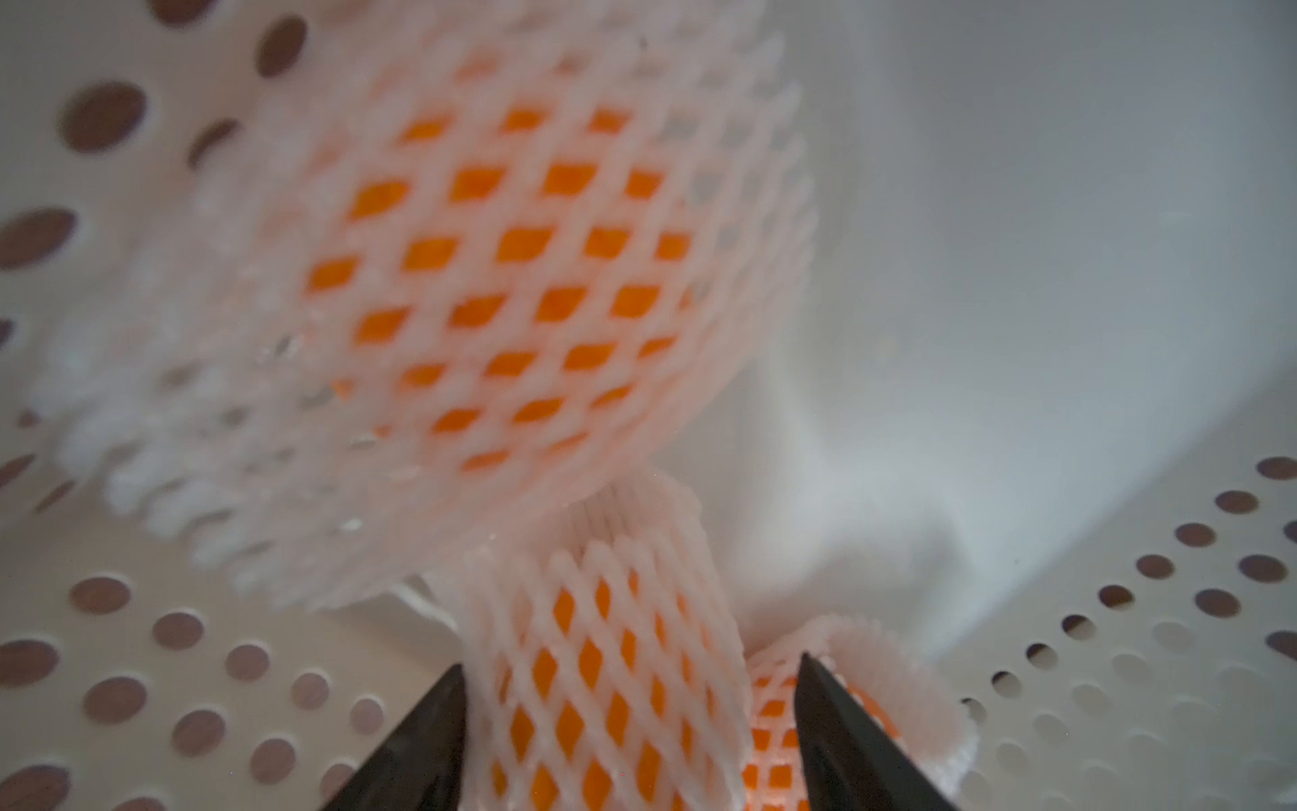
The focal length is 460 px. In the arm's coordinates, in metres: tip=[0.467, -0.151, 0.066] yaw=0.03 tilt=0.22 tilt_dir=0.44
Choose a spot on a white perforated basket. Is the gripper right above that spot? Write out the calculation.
White perforated basket: pixel (979, 465)
Going straight down, the gripper lands at: (609, 545)
Gap right in the picture ~ 0.119 m
Gap up in the picture ~ 0.015 m
Picture right, in the arm's axes = (cos(yaw), sin(yaw)) = (cos(0.03), sin(0.03)) = (1.000, 0.030)
Picture up, in the arm's axes = (-sin(yaw), cos(yaw)) = (-0.030, 1.000)
Move = gap right * picture right + gap up * picture up = 0.119 * (1.000, 0.030) + 0.015 * (-0.030, 1.000) = (0.119, 0.019) m
Target = tip + move = (0.467, -0.151) + (0.119, 0.019) = (0.586, -0.132) m
Length of the move = sqrt(0.119**2 + 0.019**2) = 0.121 m
Lined up (within 0.02 m)? 0.121 >= 0.02, so no
